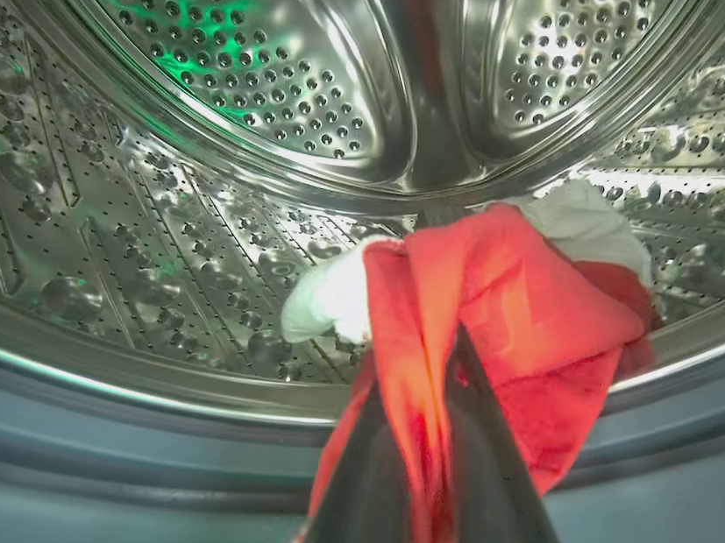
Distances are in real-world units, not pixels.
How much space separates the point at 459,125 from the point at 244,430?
0.305 metres

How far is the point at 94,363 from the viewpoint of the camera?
6.44 inches

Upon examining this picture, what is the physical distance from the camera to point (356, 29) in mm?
332

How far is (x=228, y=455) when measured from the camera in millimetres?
151

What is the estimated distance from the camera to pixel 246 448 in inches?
6.07

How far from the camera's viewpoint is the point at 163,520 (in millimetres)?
132

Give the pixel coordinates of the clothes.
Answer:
(519, 306)

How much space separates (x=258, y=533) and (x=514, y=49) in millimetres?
353

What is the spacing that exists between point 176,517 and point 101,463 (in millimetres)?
29

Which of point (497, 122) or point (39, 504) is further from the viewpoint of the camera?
point (497, 122)

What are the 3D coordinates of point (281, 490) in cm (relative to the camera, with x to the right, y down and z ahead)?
(-2.7, 7.4, 14.4)

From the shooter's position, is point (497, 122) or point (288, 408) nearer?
point (288, 408)

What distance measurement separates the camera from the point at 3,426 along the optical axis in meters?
0.135

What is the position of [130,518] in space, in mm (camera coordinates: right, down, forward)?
(-67, 72, 130)

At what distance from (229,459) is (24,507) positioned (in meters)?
0.054

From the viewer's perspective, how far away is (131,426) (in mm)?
152

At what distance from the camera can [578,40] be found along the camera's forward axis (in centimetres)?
30.9

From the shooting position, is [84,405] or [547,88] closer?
[84,405]
